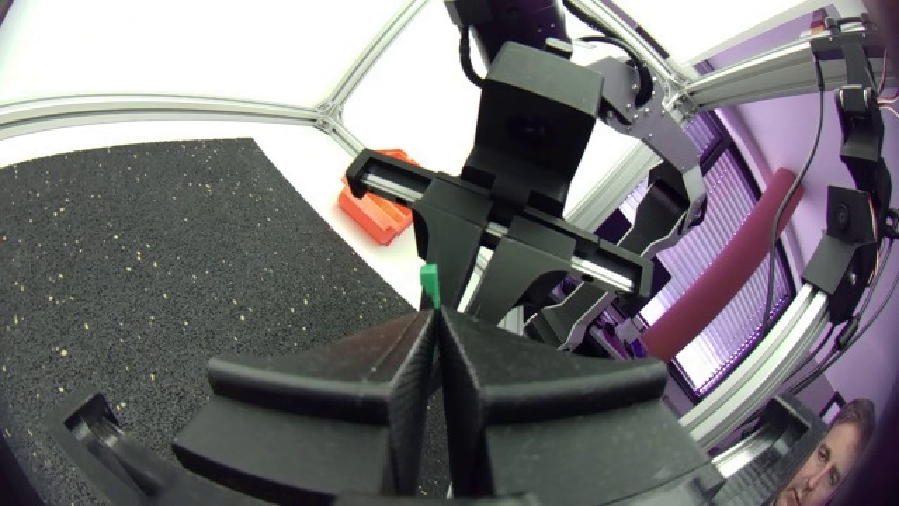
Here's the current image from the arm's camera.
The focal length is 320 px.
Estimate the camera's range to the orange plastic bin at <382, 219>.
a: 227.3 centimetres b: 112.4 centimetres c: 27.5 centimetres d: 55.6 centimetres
d
